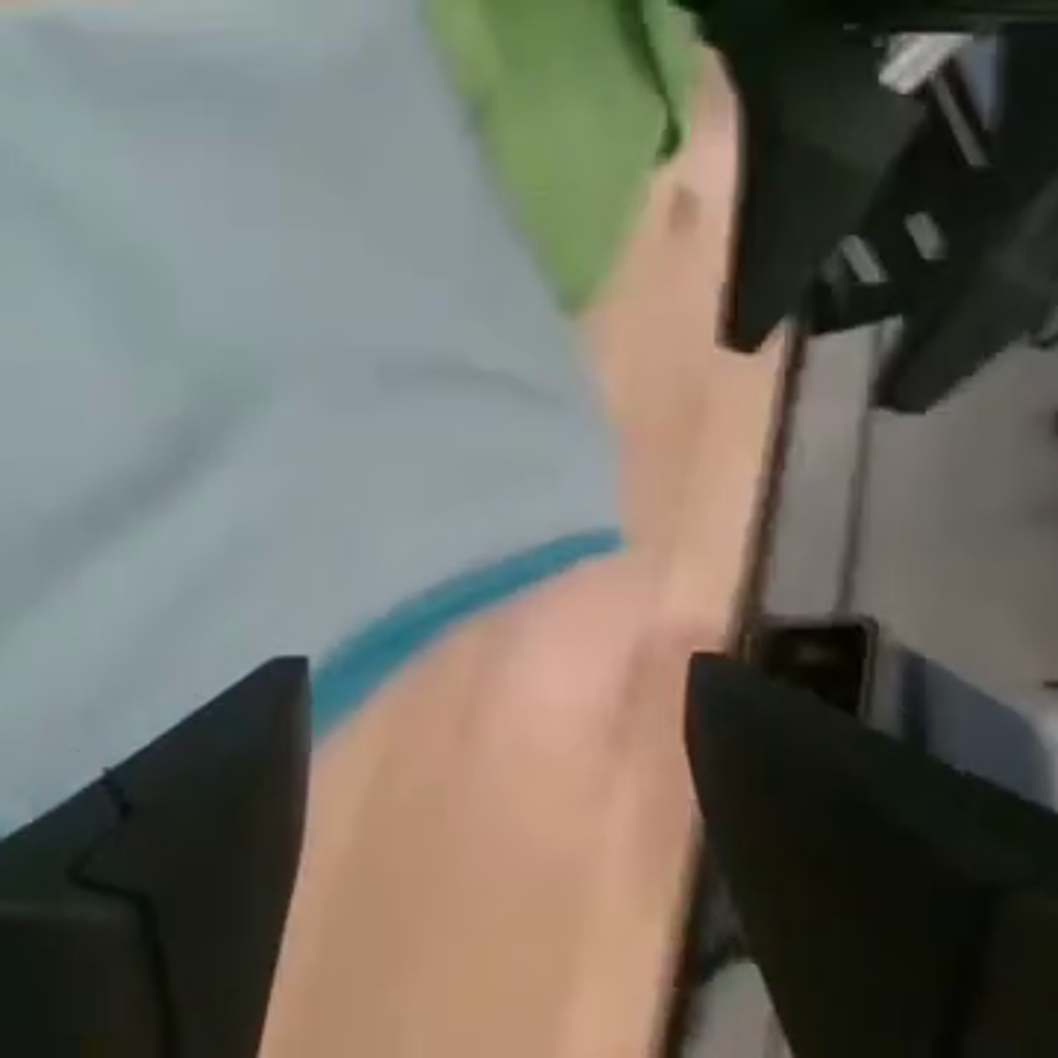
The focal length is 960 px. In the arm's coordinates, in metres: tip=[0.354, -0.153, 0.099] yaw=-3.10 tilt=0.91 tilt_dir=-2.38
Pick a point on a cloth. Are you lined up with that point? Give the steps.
Cloth: pixel (86, 318)
Going straight down, the gripper lands at: (99, 715)
Offset right in the image ≈ -0.008 m
Offset up in the image ≈ 0.078 m
Image right, in the arm's axes = (cos(yaw), sin(yaw)) = (cos(-3.10), sin(-3.10)) = (-0.999, -0.042)
Image up, in the arm's axes = (-sin(yaw), cos(yaw)) = (0.042, -0.999)
Move = offset right × image right + offset up × image up = -0.008 × (-0.999, -0.042) + 0.078 × (0.042, -0.999) = (0.011, -0.078) m
Target = tip + move = (0.354, -0.153) + (0.011, -0.078) = (0.365, -0.231) m
Length of the move = √(0.011² + (-0.078)²) = 0.079 m
Lined up (within 0.02 m)? 0.079 ≥ 0.02, so no
